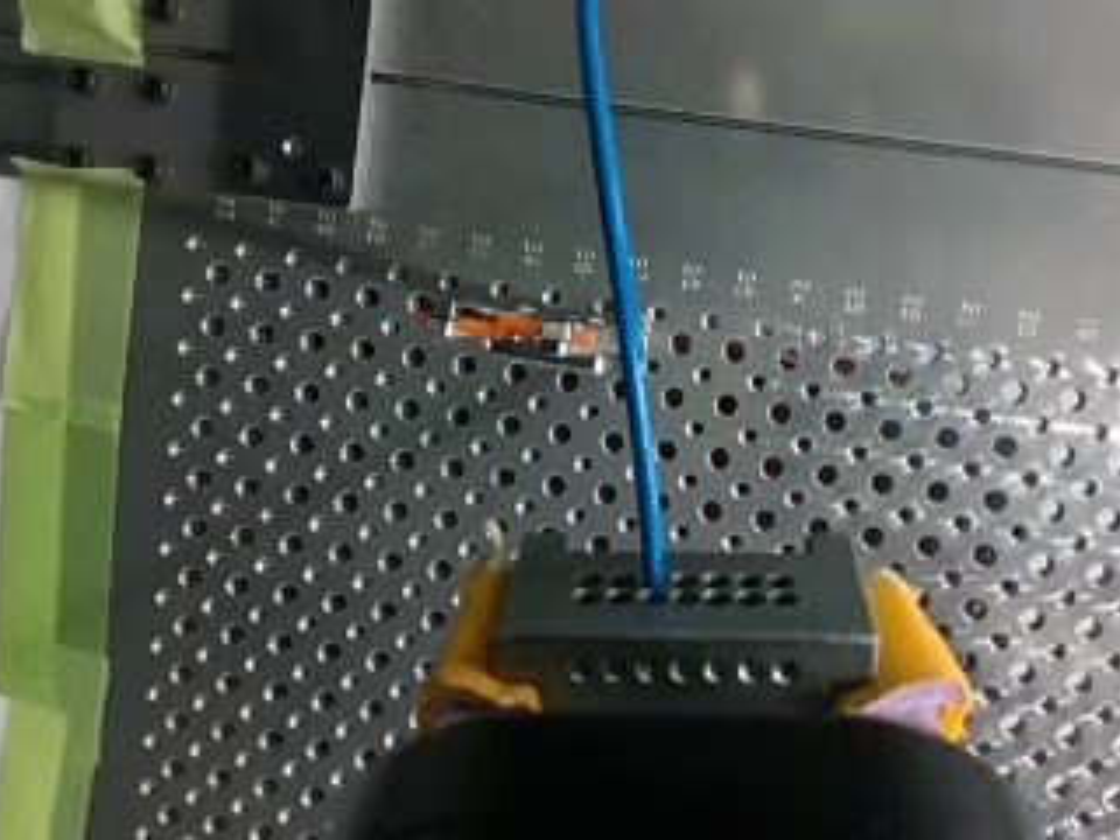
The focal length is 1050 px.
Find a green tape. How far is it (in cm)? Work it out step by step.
Position in the image: (82, 201)
Edge pixels: (39, 773), (81, 173)
Size in the image = sqrt((81 - 39)^2 + (773 - 173)^2) = 601 px
Real size: about 24.4 cm
Depth = focal length * real size / size in the image = 1050 * 24.4 / 601 = 42.6 cm
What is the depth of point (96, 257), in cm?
41.0
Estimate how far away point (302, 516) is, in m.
0.411
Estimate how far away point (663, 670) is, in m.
0.115
